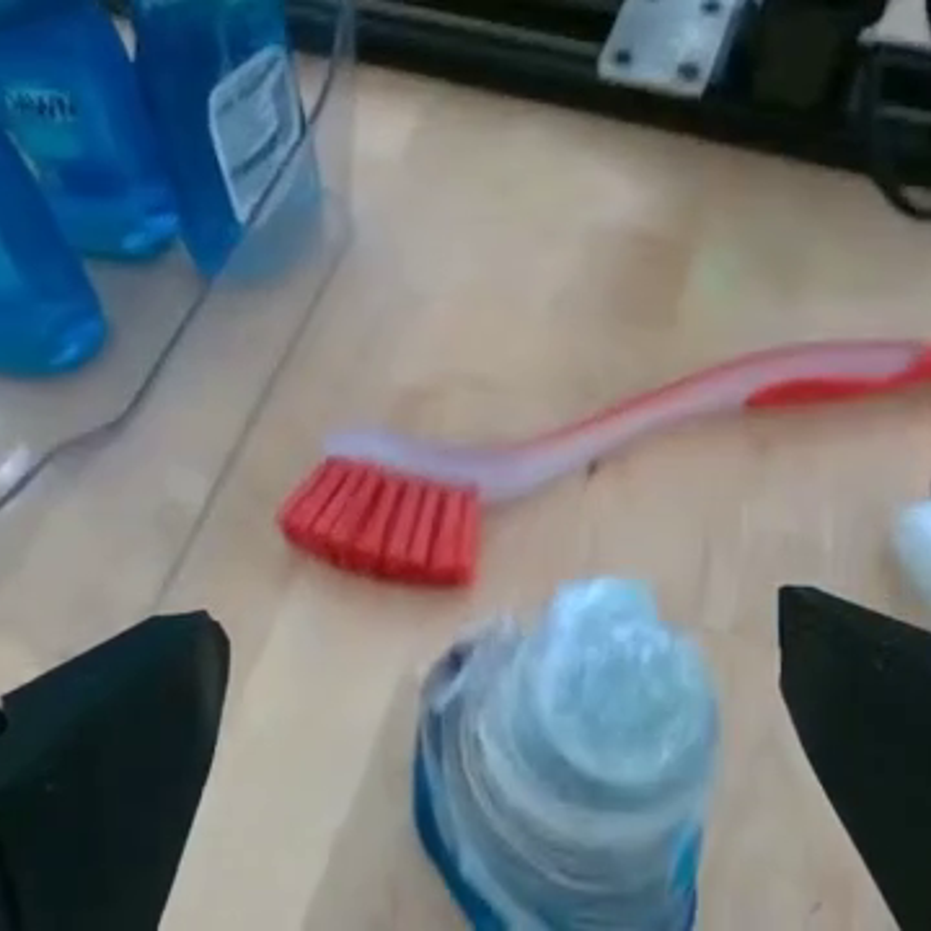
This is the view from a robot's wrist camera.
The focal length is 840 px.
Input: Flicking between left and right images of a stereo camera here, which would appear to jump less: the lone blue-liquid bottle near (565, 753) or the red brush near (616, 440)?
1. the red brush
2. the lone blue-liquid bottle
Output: 1.
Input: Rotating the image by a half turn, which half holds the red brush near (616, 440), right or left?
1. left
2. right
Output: 1.
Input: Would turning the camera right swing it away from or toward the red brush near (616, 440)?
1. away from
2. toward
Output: 2.
